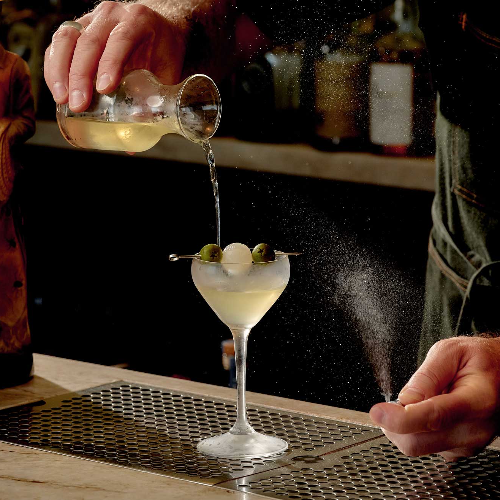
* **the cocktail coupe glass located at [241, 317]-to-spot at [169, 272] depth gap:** 0.9 meters
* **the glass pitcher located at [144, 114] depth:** 1.5 meters
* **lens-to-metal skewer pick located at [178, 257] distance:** 1.4 meters
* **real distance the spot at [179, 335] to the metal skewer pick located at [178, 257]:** 0.9 meters
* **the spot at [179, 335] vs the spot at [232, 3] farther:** the spot at [179, 335]
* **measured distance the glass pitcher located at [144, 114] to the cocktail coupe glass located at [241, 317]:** 0.2 meters
